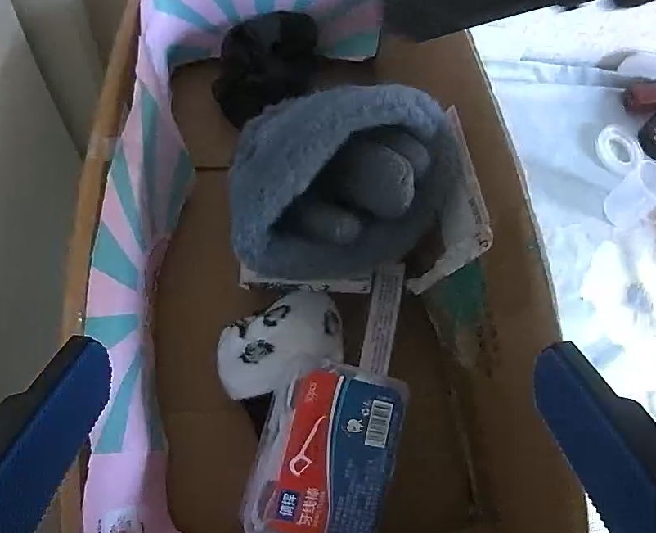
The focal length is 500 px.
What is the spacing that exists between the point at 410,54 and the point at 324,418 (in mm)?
193

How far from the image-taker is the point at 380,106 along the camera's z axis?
18.8cm

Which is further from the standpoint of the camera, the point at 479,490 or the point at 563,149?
the point at 563,149

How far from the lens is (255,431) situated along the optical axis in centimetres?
22.1

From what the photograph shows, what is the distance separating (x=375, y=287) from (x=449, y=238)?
4.1cm

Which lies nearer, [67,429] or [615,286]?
[67,429]

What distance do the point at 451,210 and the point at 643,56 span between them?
0.27m

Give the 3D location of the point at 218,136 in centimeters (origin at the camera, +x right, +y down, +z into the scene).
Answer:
(-6.3, -7.4, 27.6)

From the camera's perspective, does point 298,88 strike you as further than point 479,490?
Yes

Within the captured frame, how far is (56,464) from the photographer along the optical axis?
3.17 inches

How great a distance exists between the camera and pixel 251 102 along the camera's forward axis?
10.70 inches

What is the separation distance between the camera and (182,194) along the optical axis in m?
0.25

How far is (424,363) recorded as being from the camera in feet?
0.80

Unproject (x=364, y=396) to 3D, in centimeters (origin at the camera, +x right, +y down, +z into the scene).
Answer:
(1.5, 5.3, 20.0)

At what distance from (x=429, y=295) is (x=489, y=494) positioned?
10.4cm

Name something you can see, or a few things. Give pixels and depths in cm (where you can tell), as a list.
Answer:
- open cardboard box (520, 223)
- black scrunchie (266, 59): 27.0 cm
- clear dental floss box (332, 460)
- grey fluffy glove (324, 156)

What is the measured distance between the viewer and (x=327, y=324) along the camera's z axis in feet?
0.73

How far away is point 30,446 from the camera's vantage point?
0.07m
